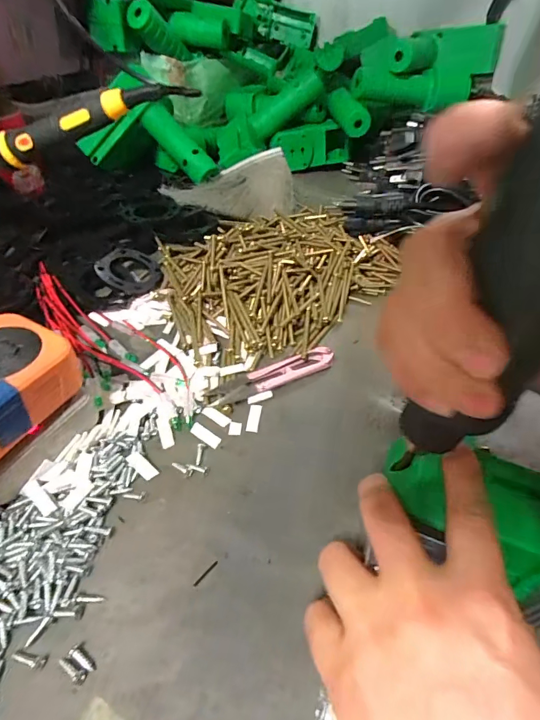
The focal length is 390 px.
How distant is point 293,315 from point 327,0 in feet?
2.18

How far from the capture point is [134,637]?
18.6 cm

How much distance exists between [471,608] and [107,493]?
0.18 m

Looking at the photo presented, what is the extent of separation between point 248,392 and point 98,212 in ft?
0.95

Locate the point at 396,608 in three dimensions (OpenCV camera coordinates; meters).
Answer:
(0.045, 0.088, 0.142)

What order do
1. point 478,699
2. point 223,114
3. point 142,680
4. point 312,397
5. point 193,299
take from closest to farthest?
1. point 478,699
2. point 142,680
3. point 312,397
4. point 193,299
5. point 223,114

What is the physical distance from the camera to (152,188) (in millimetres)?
465

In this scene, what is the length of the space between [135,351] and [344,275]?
0.640 ft

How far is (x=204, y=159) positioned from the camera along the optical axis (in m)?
0.45

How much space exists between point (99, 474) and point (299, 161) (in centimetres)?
49.0

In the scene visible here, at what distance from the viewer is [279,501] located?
23.2 centimetres

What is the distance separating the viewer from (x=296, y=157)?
21.44 inches

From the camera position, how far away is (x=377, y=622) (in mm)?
144

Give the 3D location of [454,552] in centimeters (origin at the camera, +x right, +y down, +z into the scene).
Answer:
(7.2, 7.5, 15.5)

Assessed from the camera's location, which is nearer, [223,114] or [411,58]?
[411,58]

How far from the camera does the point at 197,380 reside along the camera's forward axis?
283 mm

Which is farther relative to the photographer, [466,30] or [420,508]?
[466,30]

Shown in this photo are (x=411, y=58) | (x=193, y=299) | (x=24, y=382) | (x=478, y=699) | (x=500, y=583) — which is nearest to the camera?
(x=478, y=699)

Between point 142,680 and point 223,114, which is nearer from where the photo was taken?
point 142,680

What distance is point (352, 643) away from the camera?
0.476ft

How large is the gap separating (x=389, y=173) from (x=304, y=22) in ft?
1.15

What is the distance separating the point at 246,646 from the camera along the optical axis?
0.18 meters

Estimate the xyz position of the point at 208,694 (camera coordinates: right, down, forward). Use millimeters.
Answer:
(-27, 145, 174)
